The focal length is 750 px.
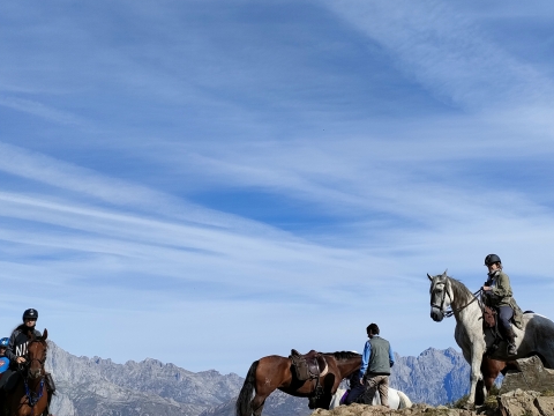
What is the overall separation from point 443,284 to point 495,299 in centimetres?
143

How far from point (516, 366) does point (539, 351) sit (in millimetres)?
1026

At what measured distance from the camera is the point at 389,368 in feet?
69.3

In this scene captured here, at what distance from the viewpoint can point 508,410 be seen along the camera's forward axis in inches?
605

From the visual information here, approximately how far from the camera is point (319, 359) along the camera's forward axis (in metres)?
24.4

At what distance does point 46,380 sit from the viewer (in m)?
18.1

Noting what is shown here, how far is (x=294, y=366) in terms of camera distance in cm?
2381

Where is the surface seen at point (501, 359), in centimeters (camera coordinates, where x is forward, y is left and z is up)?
(1972, -591, -399)

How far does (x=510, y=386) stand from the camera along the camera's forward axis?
681 inches

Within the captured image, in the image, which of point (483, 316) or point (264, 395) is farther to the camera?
point (264, 395)

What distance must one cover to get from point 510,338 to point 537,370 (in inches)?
58.8

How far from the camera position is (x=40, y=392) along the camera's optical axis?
18.1 meters

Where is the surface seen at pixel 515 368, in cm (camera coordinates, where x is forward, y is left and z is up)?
(1973, -628, -420)

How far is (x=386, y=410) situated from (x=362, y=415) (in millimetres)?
705

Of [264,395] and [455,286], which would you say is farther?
[264,395]

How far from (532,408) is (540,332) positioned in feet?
14.2

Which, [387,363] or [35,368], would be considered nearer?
[35,368]

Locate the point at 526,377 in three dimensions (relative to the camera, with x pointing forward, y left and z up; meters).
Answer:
(17.32, -5.78, -3.91)

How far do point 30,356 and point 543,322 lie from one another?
12.6 meters

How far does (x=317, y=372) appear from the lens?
949 inches

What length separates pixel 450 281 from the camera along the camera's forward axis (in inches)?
734
